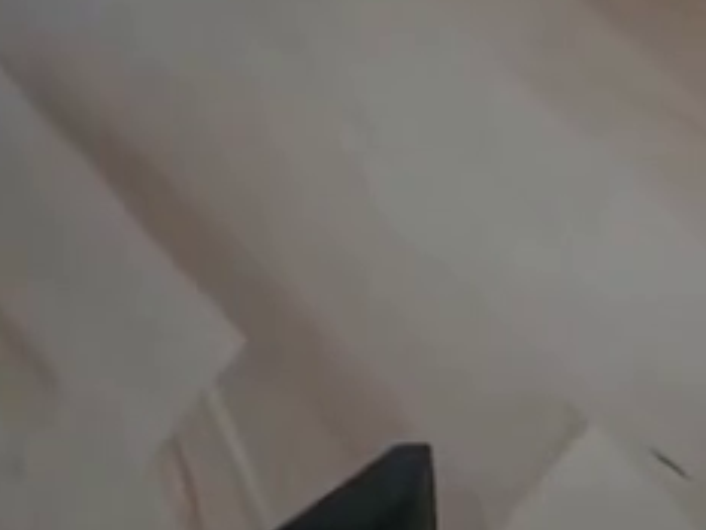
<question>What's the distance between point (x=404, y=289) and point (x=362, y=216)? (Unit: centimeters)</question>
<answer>About 2.2 centimeters.</answer>
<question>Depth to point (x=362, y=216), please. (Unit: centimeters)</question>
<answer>About 25.0 centimeters.</answer>
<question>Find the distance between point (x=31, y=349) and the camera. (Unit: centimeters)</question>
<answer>About 28.8 centimeters.</answer>
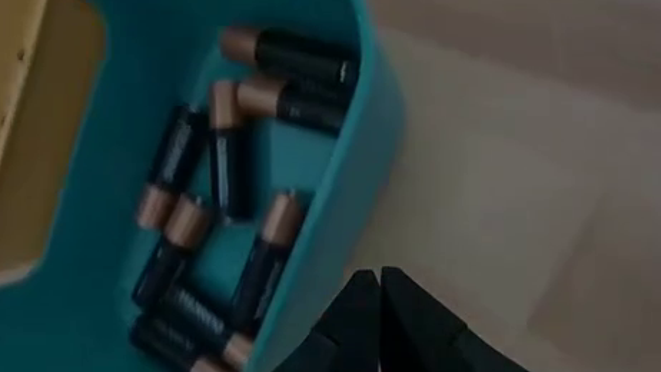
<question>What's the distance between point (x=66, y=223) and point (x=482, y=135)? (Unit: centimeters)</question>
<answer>About 14.8 centimeters.</answer>
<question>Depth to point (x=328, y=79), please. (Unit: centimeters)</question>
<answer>About 14.9 centimeters.</answer>
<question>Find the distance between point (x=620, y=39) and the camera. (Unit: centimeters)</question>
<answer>About 12.6 centimeters.</answer>
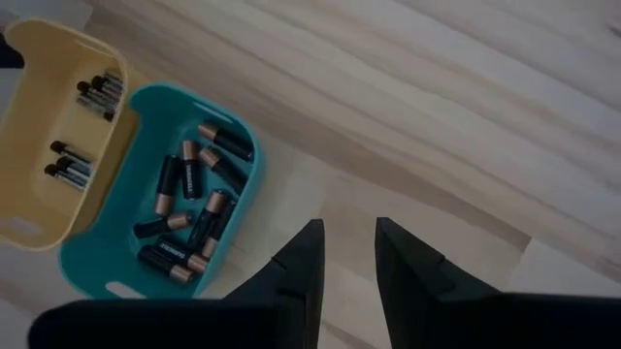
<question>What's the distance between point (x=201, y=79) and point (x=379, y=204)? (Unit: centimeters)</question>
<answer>About 18.4 centimeters.</answer>
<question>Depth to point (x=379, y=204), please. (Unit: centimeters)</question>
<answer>About 25.3 centimeters.</answer>
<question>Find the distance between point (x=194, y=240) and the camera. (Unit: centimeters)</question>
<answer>About 25.8 centimeters.</answer>
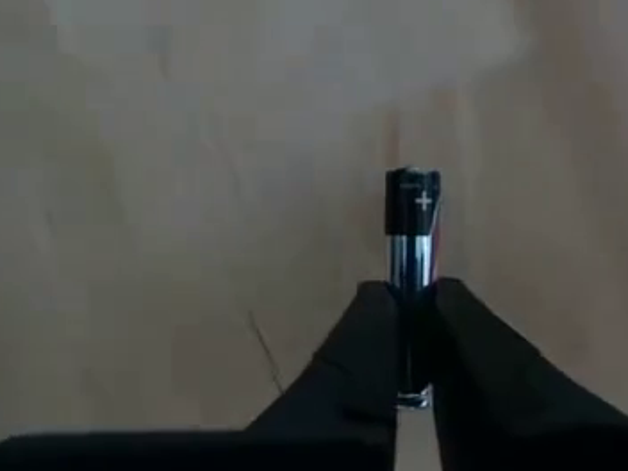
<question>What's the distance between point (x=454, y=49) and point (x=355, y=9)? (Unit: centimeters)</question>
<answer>About 2.3 centimeters.</answer>
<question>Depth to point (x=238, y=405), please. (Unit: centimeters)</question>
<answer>About 12.8 centimeters.</answer>
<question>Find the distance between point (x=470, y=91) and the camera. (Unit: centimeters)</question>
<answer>About 12.2 centimeters.</answer>
